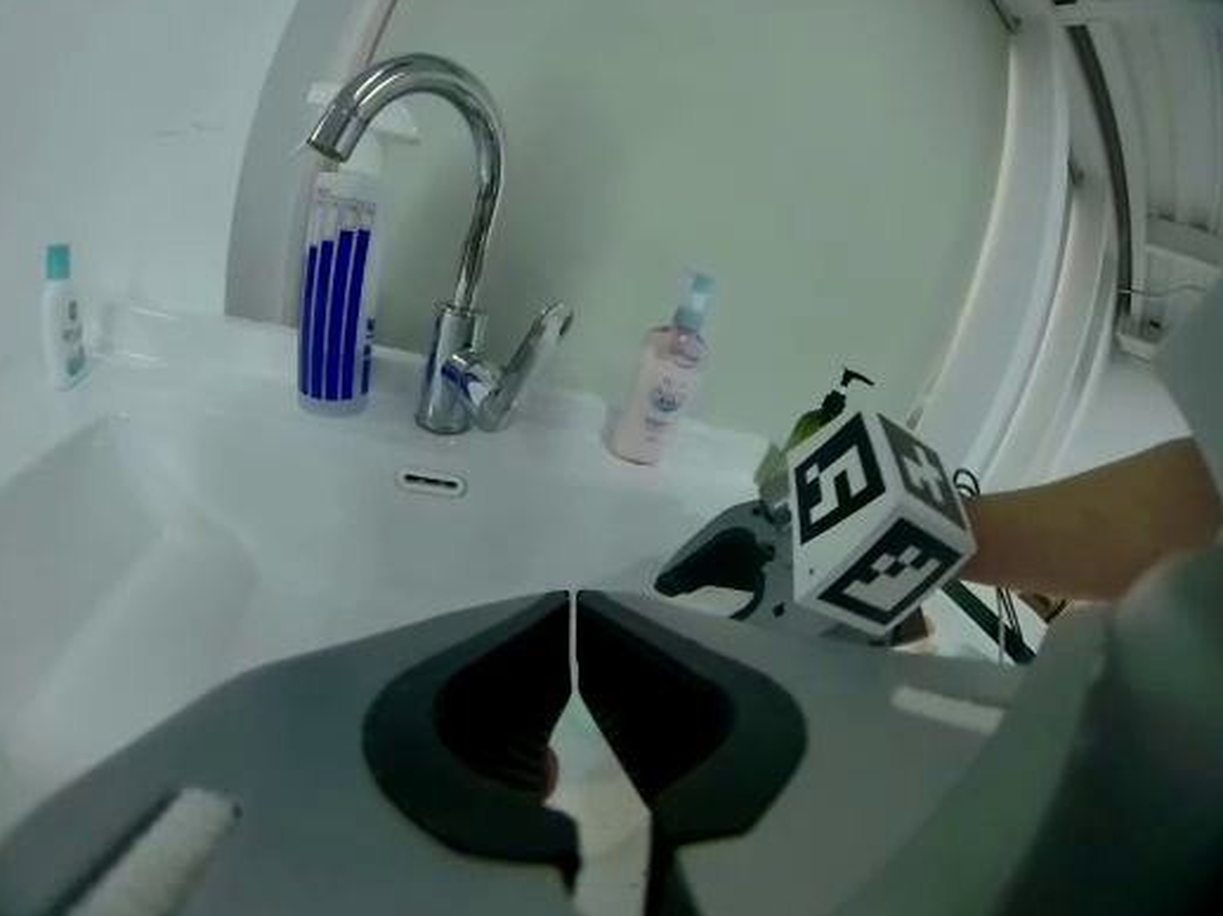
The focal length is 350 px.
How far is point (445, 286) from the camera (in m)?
0.432
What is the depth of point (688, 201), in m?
0.460
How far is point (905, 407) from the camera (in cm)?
73.3
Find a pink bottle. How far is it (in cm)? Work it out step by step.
Position in the image: (669, 374)
Edge pixels: (635, 460), (704, 275)
Apparent span = sqrt((704 - 635)^2 + (460 - 275)^2) = 197 px
True span: about 19.0 cm
Distance from the camera = focal length * true span / apparent span = 350 * 19.0 / 197 = 33.8 cm
